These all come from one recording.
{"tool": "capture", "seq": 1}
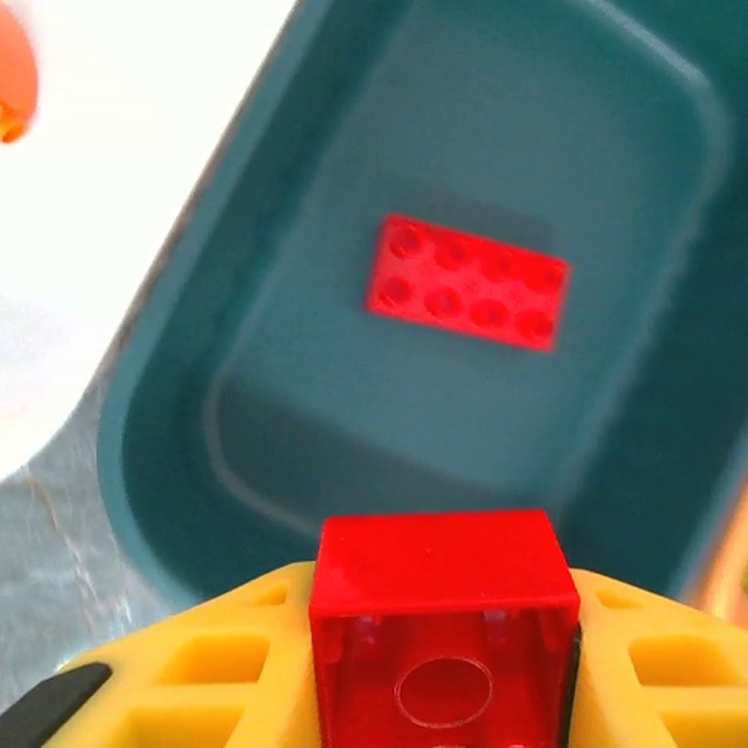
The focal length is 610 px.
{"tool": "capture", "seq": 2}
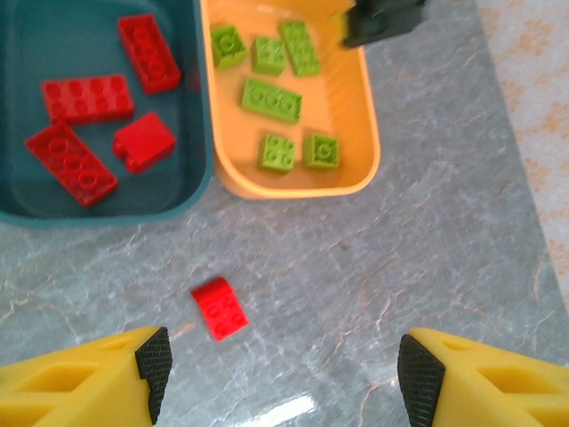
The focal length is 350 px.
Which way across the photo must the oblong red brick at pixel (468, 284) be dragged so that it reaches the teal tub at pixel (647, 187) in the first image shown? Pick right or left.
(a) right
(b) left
(a)
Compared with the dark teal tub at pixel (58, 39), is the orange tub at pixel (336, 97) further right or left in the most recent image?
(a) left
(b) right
(b)
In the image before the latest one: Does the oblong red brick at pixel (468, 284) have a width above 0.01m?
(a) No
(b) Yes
(b)
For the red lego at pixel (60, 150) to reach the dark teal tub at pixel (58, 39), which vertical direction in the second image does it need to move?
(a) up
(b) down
(a)
